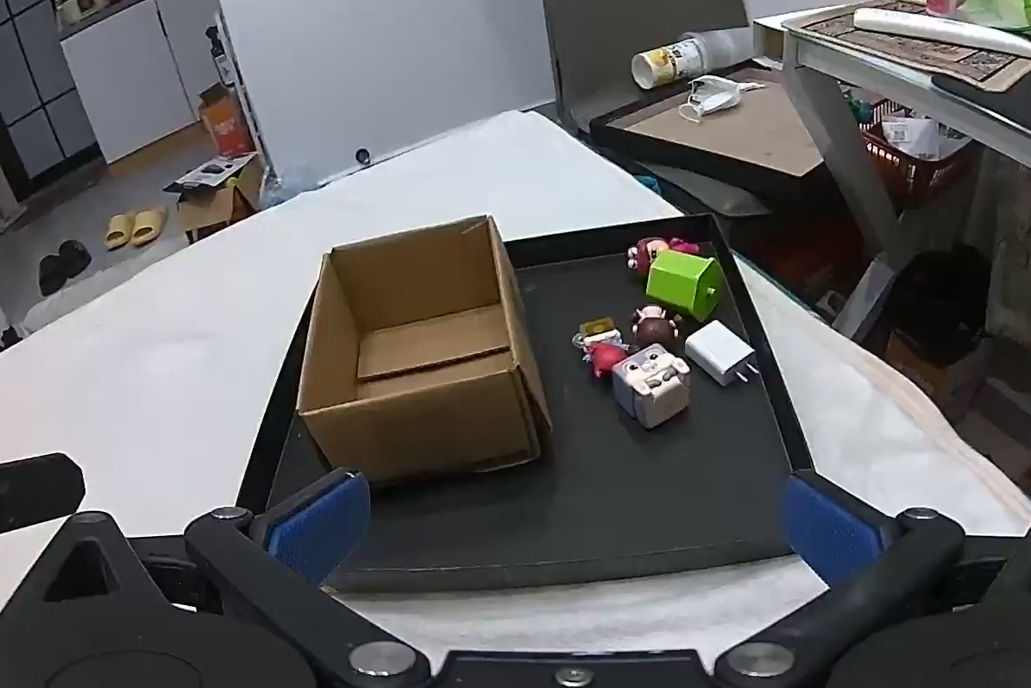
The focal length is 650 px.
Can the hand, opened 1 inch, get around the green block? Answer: no
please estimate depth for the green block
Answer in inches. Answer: 21.0 inches
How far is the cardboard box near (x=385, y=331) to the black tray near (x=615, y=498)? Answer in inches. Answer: 10.7 inches
